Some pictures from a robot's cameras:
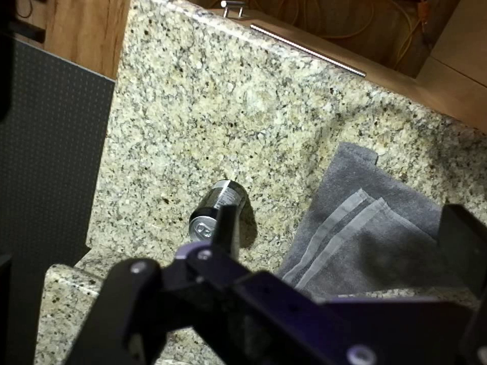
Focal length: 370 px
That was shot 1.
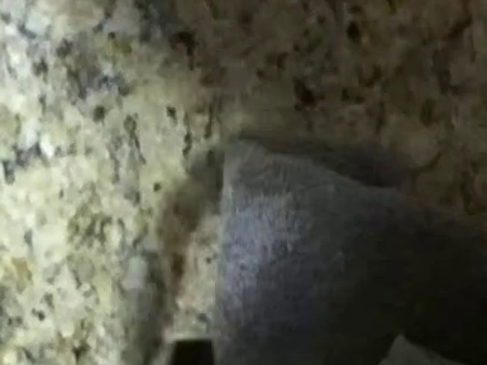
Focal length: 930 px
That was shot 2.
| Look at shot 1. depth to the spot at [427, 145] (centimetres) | 53 |
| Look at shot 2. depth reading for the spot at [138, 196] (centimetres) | 31 |
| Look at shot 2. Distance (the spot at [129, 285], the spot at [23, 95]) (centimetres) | 7 |
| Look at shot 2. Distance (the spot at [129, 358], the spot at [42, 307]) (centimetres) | 3 |
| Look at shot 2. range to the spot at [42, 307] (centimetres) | 31 |
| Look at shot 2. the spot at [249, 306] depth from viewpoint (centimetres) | 29 |
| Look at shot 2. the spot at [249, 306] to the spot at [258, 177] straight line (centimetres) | 4 |
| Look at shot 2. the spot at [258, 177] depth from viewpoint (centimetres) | 28 |
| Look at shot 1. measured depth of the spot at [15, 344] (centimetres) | 244 |
